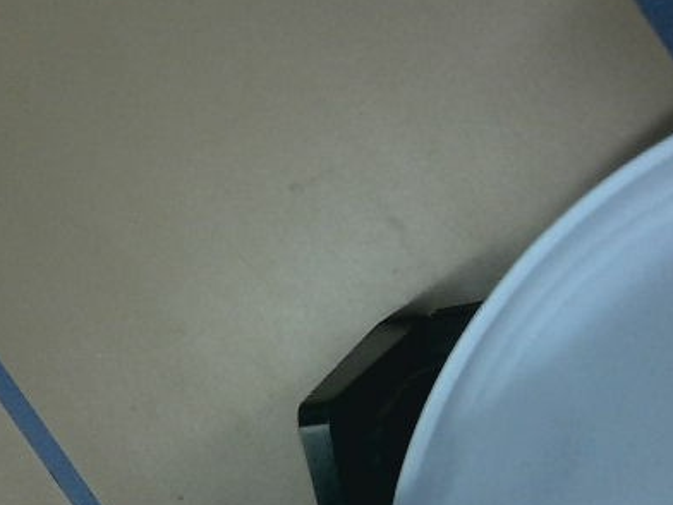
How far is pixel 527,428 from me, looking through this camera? roughly 188 millimetres
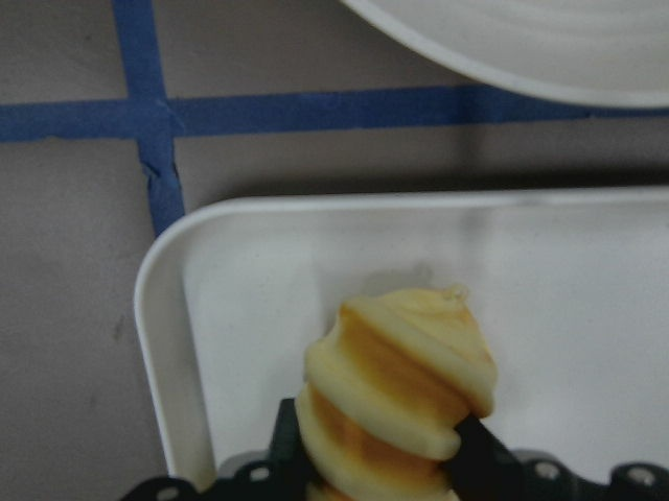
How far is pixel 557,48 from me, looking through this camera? roughly 105 millimetres
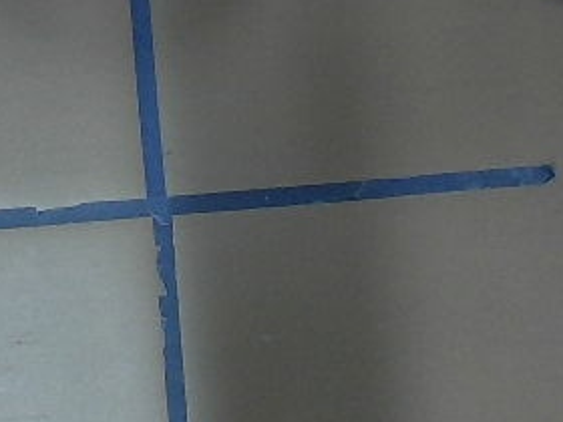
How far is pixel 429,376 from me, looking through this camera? roughly 502 millimetres
